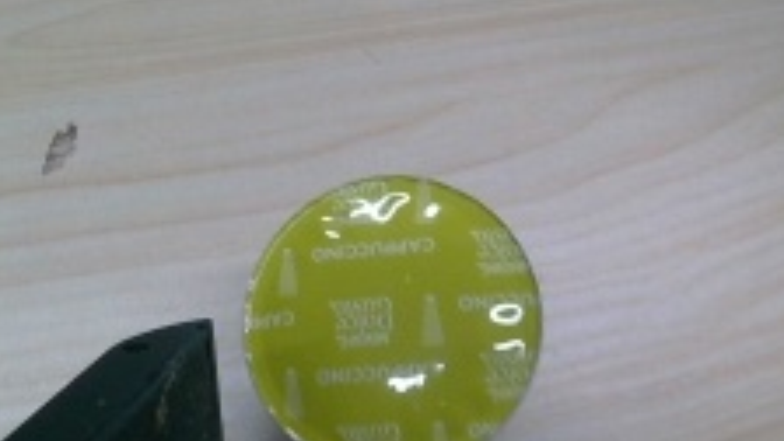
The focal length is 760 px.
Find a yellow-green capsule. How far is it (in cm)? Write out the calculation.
Position in the image: (393, 327)
Edges: (286, 433), (498, 220)
Size in the image = sqrt((498 - 286)^2 + (433 - 220)^2) = 301 px
True size: about 4.9 cm
Depth = focal length * true size / size in the image = 760 * 4.9 / 301 = 12.4 cm
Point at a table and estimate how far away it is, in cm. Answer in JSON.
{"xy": [624, 64], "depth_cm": 22.7}
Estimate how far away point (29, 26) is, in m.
0.20
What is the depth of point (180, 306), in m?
0.17
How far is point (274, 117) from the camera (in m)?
0.20
